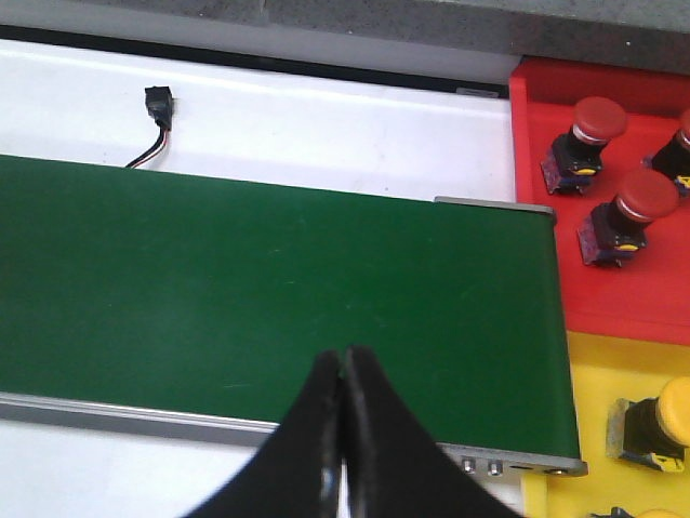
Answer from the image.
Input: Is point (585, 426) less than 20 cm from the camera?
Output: No
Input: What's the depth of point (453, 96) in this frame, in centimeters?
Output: Roughly 48.1 cm
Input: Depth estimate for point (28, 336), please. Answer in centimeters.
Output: Roughly 28.5 cm
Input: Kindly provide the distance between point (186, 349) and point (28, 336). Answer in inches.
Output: Roughly 3.3 in
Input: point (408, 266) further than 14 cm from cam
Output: Yes
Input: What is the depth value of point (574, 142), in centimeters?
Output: Roughly 39.0 cm
